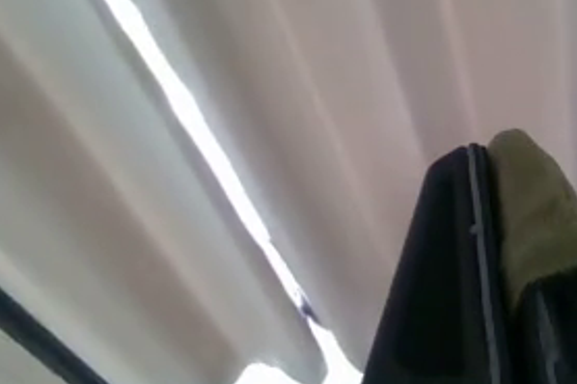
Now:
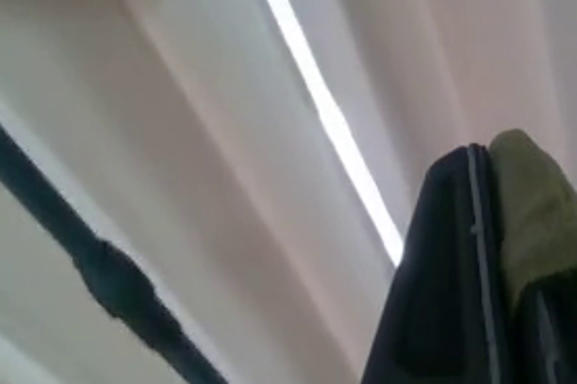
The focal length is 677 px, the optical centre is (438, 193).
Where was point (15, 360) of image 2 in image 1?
out of view
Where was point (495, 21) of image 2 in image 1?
out of view
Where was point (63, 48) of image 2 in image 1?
out of view
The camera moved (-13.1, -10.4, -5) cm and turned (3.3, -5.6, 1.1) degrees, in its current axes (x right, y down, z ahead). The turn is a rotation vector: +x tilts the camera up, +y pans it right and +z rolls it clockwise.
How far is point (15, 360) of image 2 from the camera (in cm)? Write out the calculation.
In image 1: out of view, so can't triangulate
Depth ≈ 68.0 cm
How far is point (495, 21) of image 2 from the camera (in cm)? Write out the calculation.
In image 1: out of view, so can't triangulate
Depth ≈ 55.6 cm
